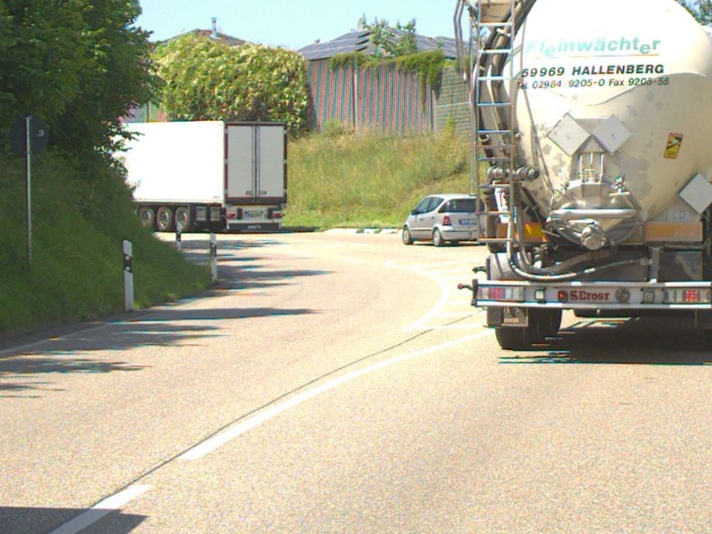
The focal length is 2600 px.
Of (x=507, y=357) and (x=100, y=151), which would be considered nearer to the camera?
(x=507, y=357)

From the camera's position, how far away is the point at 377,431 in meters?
17.5

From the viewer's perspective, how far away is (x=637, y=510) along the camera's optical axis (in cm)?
1278

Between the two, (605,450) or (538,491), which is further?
(605,450)

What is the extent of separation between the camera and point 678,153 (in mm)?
24545

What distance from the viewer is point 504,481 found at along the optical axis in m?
14.3

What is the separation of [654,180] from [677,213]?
26.8 inches

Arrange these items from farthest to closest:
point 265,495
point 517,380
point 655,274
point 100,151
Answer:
point 100,151
point 655,274
point 517,380
point 265,495

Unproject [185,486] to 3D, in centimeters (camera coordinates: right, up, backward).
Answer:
(-92, -118, -1412)

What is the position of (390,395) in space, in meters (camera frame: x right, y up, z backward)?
(0.27, -1.03, -20.99)

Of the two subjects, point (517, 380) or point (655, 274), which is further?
point (655, 274)

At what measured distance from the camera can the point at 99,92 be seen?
156 ft

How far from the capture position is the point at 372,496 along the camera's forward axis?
13.5 m

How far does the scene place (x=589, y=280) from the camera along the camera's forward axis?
24.5 metres

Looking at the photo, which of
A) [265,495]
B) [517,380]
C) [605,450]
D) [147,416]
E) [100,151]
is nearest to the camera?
[265,495]

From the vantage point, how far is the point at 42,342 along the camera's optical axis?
1115 inches

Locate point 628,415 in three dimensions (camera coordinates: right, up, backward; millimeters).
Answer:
(1983, -1078, -18981)

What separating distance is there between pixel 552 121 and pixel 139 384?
5.19 metres

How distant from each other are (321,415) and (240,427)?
1.14 meters

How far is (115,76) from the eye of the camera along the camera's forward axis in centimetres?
4804

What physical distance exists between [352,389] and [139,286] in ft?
68.5

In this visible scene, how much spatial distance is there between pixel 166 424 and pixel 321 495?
4.38 meters

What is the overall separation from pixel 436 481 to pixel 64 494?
205 centimetres
